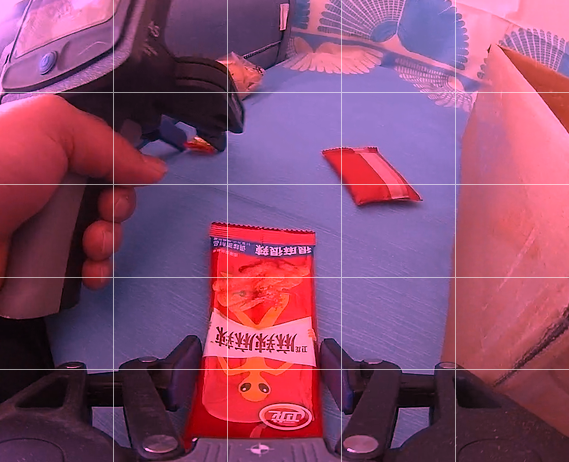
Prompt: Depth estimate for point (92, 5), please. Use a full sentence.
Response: From the lens, point (92, 5) is about 10.3 cm away.

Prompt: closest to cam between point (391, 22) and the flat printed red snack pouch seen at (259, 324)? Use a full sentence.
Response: Measured from the camera, the closer of point (391, 22) and the flat printed red snack pouch seen at (259, 324) is the flat printed red snack pouch seen at (259, 324).

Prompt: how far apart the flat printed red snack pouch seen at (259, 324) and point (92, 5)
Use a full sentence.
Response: The real-world distance between the flat printed red snack pouch seen at (259, 324) and point (92, 5) is approximately 15.4 cm.

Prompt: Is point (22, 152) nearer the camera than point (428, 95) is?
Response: Yes

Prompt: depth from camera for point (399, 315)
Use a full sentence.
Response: The distance between the lens and point (399, 315) is 17.8 cm.

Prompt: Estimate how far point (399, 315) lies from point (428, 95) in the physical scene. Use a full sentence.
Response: The distance of point (428, 95) from point (399, 315) is about 39.3 cm.

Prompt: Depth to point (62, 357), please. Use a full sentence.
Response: Relative to the camera, point (62, 357) sits at a depth of 13.6 cm.

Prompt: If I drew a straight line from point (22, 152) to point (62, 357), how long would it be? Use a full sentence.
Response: Between point (22, 152) and point (62, 357), the distance is 11.1 cm.

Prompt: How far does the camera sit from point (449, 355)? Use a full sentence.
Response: Point (449, 355) lies at roughly 15.0 cm from the camera.

